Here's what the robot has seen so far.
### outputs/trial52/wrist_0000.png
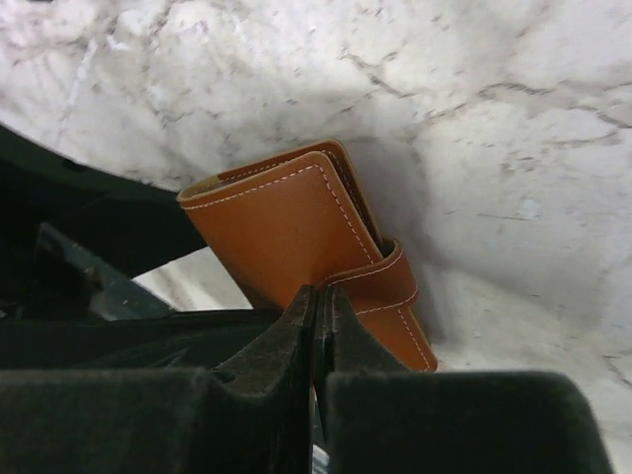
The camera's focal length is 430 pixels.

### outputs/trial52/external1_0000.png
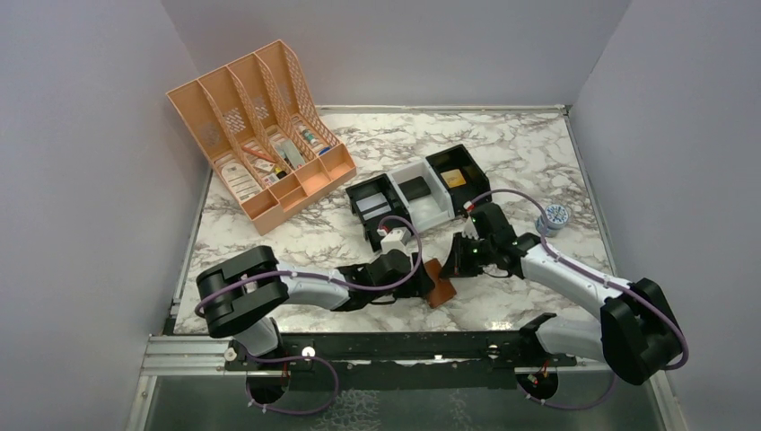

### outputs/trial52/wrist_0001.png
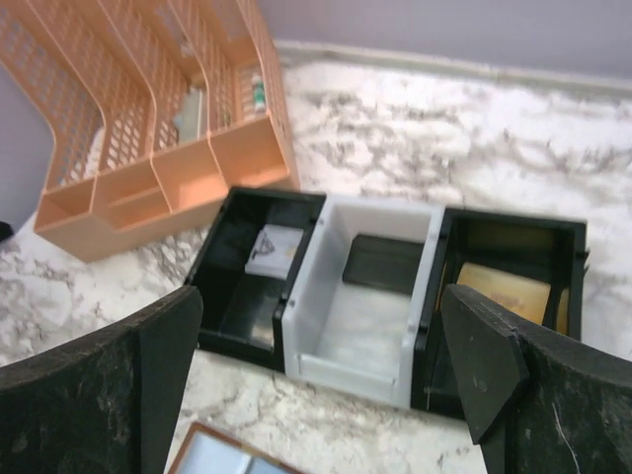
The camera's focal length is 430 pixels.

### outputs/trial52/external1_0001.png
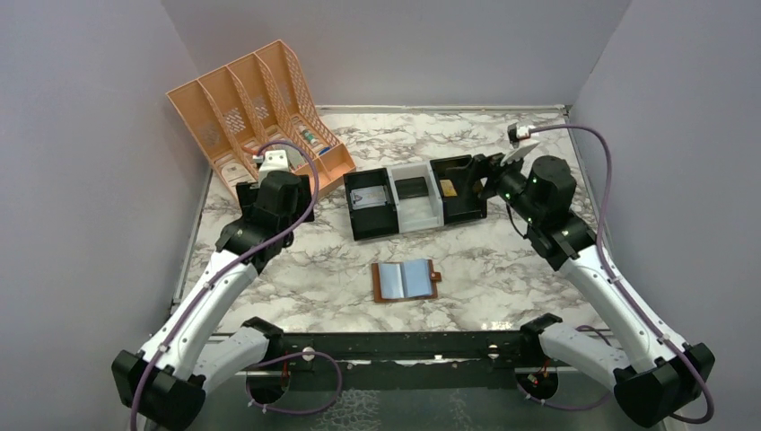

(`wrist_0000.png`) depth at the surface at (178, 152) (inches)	9.1
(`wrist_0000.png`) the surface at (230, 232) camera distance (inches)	6.1
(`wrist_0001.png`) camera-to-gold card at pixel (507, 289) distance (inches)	16.1
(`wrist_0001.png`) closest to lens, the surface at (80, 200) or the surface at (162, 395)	surface at (162, 395)
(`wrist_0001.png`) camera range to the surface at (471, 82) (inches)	22.5
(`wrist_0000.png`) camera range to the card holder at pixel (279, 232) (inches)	5.8
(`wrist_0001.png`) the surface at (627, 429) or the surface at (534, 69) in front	surface at (627, 429)
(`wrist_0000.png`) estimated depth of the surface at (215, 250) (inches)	6.4
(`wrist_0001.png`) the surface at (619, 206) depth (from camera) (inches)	16.6
